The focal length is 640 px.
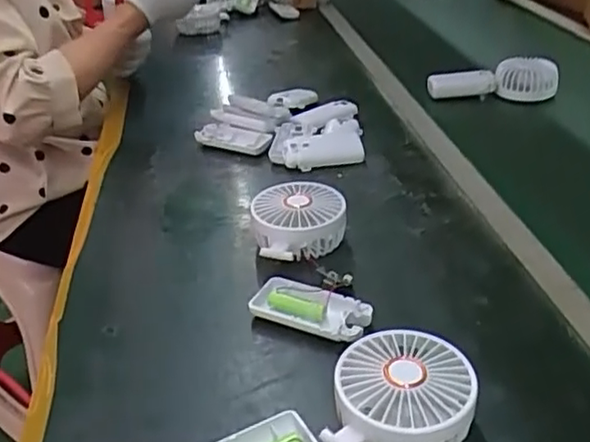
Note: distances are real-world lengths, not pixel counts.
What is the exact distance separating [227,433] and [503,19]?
1314 mm

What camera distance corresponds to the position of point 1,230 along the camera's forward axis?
0.940 m

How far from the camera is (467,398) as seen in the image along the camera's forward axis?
0.393 m

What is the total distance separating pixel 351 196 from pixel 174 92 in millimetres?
398

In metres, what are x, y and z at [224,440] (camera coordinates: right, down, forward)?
(-0.045, 0.139, 0.405)

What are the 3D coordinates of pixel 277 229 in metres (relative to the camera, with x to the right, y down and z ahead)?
(-0.016, 0.008, 0.570)

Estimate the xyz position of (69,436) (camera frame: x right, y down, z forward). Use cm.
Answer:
(-15.1, 14.5, 43.0)

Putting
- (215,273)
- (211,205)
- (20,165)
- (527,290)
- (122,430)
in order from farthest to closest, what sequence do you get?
(20,165)
(211,205)
(215,273)
(527,290)
(122,430)

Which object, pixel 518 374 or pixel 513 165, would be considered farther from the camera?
pixel 513 165

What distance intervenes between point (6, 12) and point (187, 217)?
1.161 ft

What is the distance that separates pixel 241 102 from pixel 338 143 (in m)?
0.174

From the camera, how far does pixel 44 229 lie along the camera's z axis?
37.30 inches

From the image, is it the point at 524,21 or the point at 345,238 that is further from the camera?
the point at 524,21

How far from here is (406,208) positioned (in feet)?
2.174

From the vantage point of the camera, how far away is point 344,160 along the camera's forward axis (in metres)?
0.761

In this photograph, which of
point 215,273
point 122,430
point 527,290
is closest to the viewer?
point 122,430

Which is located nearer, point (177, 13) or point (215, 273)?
point (215, 273)

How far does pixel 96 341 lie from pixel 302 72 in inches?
29.74

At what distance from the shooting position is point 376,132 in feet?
2.787

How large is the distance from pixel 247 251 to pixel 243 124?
0.844 feet

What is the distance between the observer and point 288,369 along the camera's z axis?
47.5cm

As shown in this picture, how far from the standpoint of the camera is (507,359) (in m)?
0.471

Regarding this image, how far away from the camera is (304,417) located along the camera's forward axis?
0.427m
